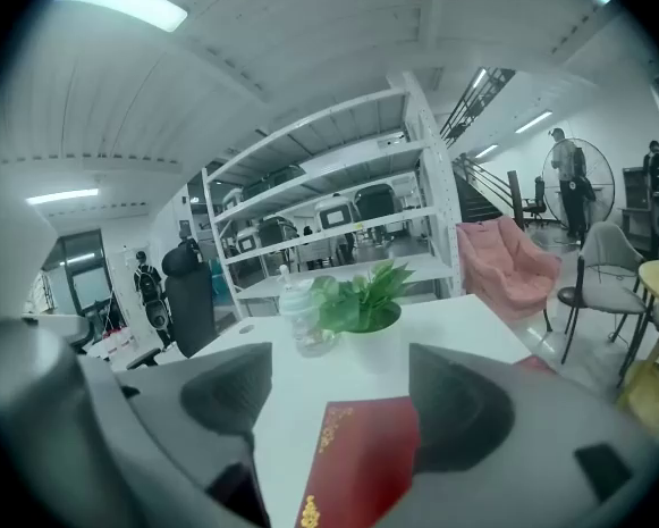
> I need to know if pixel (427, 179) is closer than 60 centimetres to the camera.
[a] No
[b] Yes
[a]
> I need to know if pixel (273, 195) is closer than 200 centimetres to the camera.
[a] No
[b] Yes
[b]
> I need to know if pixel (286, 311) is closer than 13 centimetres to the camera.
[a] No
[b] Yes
[a]
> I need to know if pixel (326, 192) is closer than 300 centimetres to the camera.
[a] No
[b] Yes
[b]
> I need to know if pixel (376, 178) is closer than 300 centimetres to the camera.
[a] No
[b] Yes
[b]
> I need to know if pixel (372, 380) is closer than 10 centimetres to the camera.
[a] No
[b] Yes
[a]
